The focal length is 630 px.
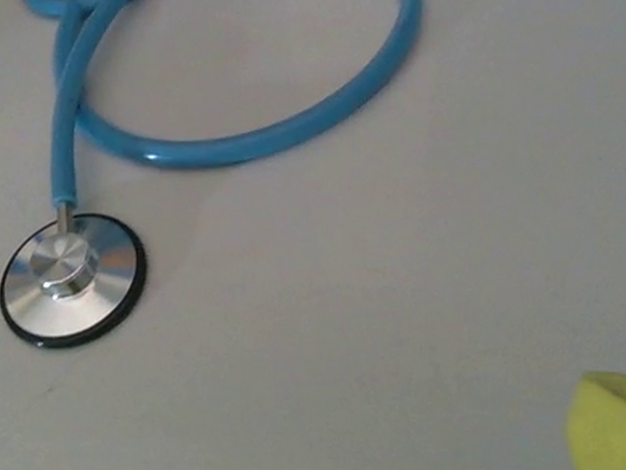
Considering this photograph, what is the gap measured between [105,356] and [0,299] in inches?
1.54

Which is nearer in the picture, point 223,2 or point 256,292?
point 256,292

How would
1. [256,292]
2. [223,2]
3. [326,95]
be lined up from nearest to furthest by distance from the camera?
[256,292], [326,95], [223,2]

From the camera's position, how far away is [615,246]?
0.184m

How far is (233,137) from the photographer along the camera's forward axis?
209mm

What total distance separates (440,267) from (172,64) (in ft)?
0.426

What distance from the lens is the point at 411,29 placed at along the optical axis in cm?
23.3

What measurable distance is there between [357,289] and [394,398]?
32mm

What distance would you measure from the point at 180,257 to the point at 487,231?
0.091m

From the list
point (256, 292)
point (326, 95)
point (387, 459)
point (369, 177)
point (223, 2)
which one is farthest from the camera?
point (223, 2)

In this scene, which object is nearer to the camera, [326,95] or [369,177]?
[369,177]

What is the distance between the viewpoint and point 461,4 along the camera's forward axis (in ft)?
0.806

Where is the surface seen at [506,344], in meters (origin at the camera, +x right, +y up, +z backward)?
(0.049, -0.028, -0.171)

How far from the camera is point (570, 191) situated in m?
0.195

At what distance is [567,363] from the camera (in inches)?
6.57

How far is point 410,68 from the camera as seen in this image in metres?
0.229

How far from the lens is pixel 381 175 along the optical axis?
204mm

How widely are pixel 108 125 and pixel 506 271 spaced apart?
0.139 m

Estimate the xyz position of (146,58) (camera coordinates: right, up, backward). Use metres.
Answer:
(-0.067, 0.071, -0.243)

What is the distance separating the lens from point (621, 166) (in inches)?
7.84

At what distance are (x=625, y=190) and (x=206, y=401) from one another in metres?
0.135

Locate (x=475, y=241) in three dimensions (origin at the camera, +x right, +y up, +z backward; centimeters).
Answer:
(4.6, -0.1, -18.8)

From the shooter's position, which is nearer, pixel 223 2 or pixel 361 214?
pixel 361 214
